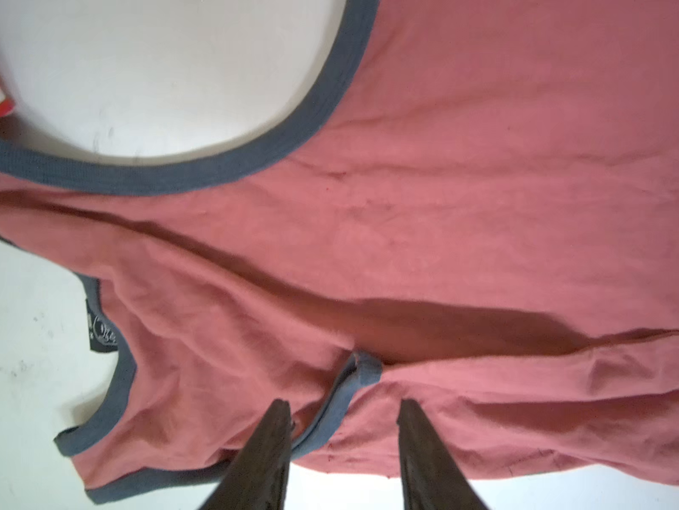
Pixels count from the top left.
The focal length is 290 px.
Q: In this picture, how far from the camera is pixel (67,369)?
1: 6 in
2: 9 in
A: 2
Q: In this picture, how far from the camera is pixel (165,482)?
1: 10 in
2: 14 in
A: 1
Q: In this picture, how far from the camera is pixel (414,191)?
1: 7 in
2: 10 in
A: 1
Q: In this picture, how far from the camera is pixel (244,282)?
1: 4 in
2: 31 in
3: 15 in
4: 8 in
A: 4
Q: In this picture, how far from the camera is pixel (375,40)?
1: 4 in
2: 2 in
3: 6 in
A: 3
